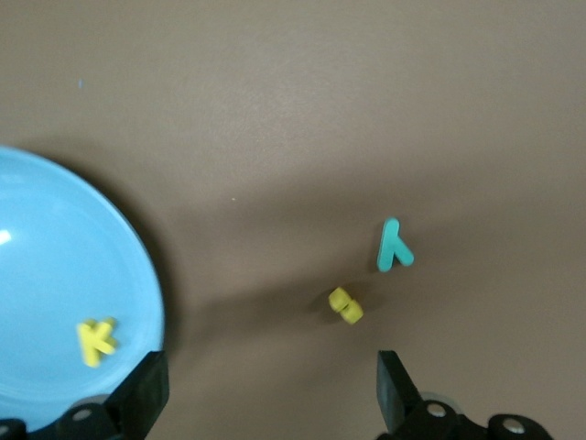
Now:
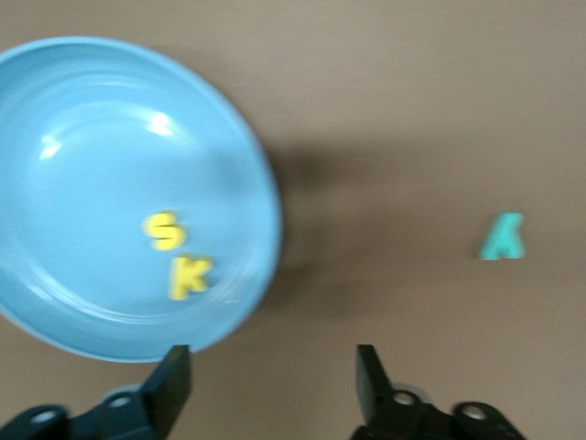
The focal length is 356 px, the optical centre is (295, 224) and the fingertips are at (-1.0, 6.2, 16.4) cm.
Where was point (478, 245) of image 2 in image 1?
[377, 256]
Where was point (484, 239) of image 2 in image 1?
[380, 250]
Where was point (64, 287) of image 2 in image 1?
out of view
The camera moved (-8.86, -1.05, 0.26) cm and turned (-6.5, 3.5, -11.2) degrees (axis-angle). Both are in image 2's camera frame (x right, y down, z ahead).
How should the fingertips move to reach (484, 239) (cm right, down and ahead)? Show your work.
In image 1: (380, 250)
Lens distortion: small
Corrected for the turn = (380, 250) rotated by (6.5, -3.5, 11.2) degrees = (354, 223)
Disparity in x = 354 - 484 = -130 px
Pixels from centre = 354 - 295 = 59 px
Depth = (focal length × move right - pixels from centre × move ahead) / disparity = (356 × (-8.86) - 59 × 0.26) / (-130) = (-3154.16 - 15.34) / (-130) = -3169.5 / (-130) = 24.4 cm
Right of the camera = (x - centre x) × depth / focal length = (484 - 295) × 24.4 / 356 = 13.0 cm
Down from the camera = (y - centre y) × depth / focal length = (239 - 224) × 24.4 / 356 = 1.0 cm
From the fingertips = (right, down, depth) - fingertips = (13.0, 1.0, 24.4) - (-1.0, 6.2, 16.4) = (14.0, -5.2, 8.0) cm
Between the fingers? no
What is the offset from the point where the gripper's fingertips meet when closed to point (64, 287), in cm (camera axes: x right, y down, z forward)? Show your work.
In image 1: out of view, so can't triangulate
Estimated depth ≈ 23.7 cm
Right of the camera ≈ -15.6 cm
Down from the camera ≈ 4.3 cm
From the fingertips = (right, down, depth) - fingertips = (-15.6, 4.3, 23.7) - (-1.0, 6.2, 16.4) = (-14.6, -1.9, 7.3) cm
Between the fingers? no
